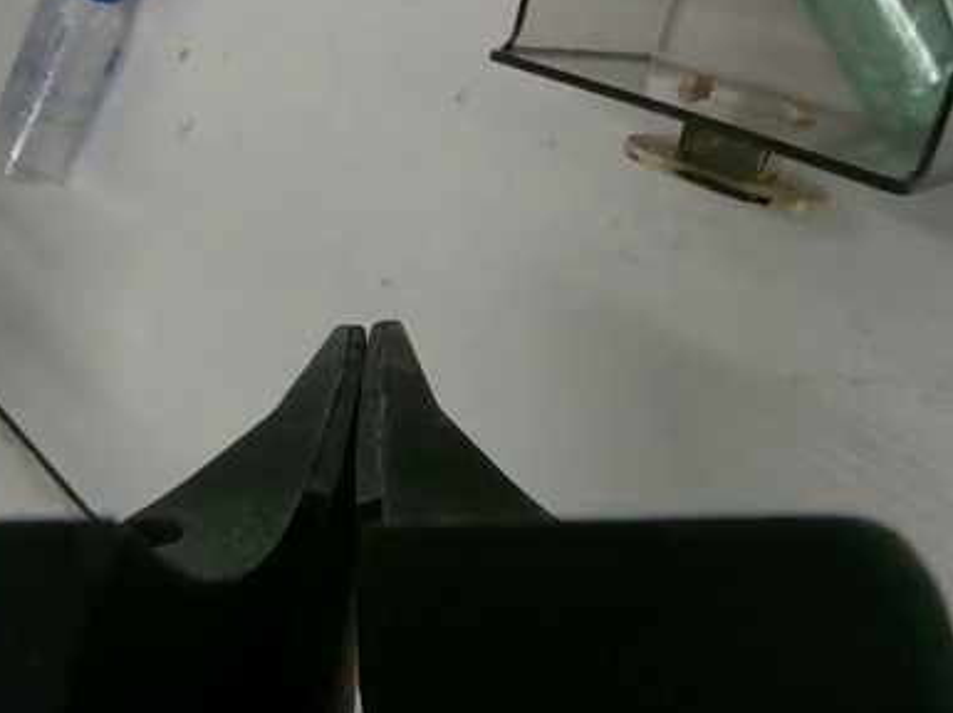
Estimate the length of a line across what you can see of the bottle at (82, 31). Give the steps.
True size ≈ 3.6 cm
Edge pixels: (33, 13), (123, 47)
Apparent size = sqrt((123 - 33)^2 + (47 - 13)^2) = 96 px
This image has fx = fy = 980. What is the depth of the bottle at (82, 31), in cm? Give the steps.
Distance = focal length * true size / apparent size = 980 * 3.6 / 96 = 36.8 cm
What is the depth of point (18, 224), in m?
0.450
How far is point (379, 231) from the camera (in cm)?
30.5
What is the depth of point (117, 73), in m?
0.390
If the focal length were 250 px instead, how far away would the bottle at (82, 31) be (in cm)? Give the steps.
Distance = focal length * true size / apparent size = 250 * 3.6 / 96 = 9.4 cm
